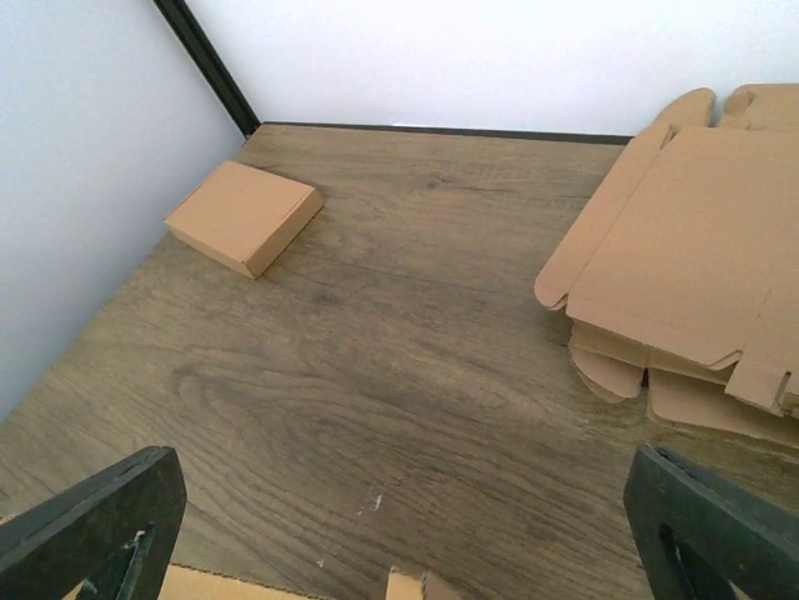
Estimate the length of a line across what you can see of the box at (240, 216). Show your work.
Physical size ≈ 14.0 cm
Edges: (206, 254), (278, 176)
Size in pixels = sqrt((278 - 206)^2 + (254 - 176)^2) = 106 px
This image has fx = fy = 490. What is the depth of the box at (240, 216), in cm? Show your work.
Depth = focal length * physical size / size in pixels = 490 * 14.0 / 106 = 64.7 cm
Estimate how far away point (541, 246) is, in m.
0.49
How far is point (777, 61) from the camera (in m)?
0.44
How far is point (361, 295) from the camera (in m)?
0.53
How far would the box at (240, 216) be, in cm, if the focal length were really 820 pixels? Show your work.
Depth = focal length * physical size / size in pixels = 820 * 14.0 / 106 = 108.3 cm
